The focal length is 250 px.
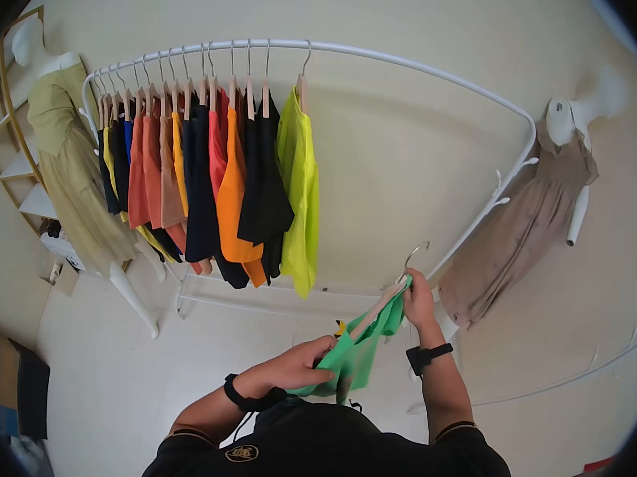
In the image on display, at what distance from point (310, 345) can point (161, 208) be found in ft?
1.368

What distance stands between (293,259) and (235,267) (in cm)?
28.5

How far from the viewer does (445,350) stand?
1.376 ft

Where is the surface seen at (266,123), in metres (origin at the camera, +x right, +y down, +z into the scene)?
(-0.103, -0.229, 0.442)

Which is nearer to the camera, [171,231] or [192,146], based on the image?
[192,146]

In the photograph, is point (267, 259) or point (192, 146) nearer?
point (192, 146)

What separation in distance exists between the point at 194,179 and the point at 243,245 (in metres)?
0.197

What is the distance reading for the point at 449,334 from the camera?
1.017m

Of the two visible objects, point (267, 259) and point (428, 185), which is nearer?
point (267, 259)

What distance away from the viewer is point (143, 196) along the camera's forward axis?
18.31 inches

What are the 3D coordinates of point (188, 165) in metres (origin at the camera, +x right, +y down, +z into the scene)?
(-0.253, -0.142, 0.413)

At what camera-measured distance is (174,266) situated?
4.091 ft

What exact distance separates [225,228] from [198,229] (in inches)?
2.40

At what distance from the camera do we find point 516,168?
0.544 meters

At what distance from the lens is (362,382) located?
0.818m

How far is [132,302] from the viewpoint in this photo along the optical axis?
1.095m

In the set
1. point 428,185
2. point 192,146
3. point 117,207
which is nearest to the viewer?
point 192,146

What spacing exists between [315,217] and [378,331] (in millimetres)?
364

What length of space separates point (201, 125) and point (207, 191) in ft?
0.452

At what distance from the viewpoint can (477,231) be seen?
895 mm

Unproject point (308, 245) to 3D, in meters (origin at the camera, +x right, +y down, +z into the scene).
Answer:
(-0.023, 0.016, 0.586)

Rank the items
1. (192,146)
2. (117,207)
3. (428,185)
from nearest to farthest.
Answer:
(192,146), (117,207), (428,185)

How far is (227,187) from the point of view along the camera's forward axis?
44.1 centimetres
